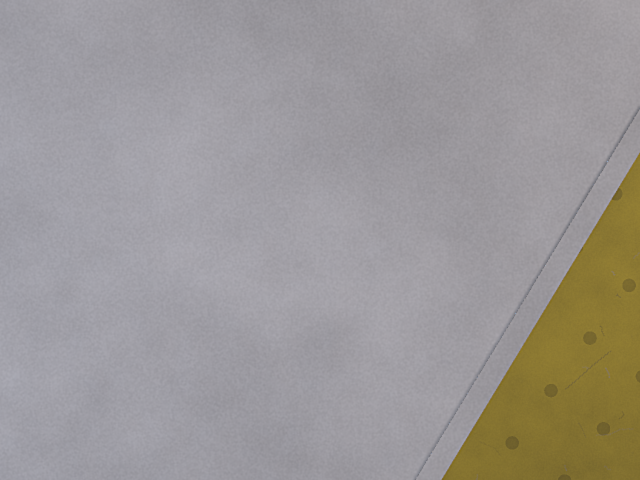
the depth at the surface at (162, 84)? A rough figure will do.
Answer: 47 cm
Depth reading at the surface at (163, 152)? A rough figure will do.
Answer: 47 cm
Is the surface at (125, 431) at less than 20 cm from the camera? (yes/no)
Answer: no
distance camera the surface at (265, 172)
A rough figure will do.
Answer: 47 cm
Can you measure the surface at (125, 431) to the surface at (210, 326)? A rough figure will do.
Answer: 4 cm
Roughly how far is the surface at (162, 84) from the surface at (265, 172) in the actual scene? A rough figure will do.
Answer: 4 cm
What's the range from the camera to the surface at (210, 326)? A rough figure will do.
Answer: 47 cm
The surface at (597, 123) — depth? A rough figure will do.
Answer: 47 cm
